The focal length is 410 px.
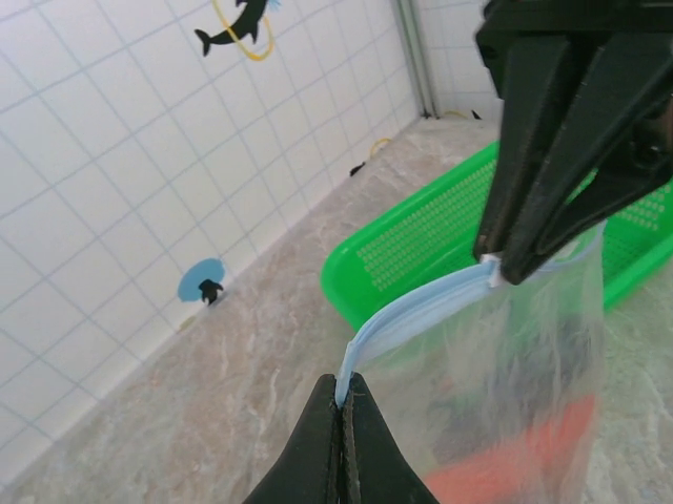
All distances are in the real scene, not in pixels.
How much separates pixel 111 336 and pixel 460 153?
0.657 meters

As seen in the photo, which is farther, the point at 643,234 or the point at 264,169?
the point at 264,169

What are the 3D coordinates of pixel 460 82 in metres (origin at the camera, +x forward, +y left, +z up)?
(0.873, -0.266, 0.366)

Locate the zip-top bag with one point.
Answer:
(505, 389)

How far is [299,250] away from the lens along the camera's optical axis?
2.316ft

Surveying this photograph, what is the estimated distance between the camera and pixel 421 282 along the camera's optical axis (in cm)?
55.1

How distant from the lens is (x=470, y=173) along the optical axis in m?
0.545

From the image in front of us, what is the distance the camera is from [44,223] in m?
0.525

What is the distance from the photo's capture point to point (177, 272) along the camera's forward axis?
2.181ft

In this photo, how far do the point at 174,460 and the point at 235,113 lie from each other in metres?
0.504

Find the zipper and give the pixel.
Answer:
[421,303]

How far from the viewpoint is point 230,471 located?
0.450 metres

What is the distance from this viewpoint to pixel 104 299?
598 millimetres

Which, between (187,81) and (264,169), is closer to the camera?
(187,81)

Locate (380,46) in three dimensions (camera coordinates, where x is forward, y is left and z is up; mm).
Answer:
(828, -91, 419)

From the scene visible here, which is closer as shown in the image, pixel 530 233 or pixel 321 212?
pixel 530 233

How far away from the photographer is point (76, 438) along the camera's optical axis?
56.8cm

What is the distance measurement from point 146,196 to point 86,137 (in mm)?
109

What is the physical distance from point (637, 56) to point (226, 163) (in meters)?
0.621
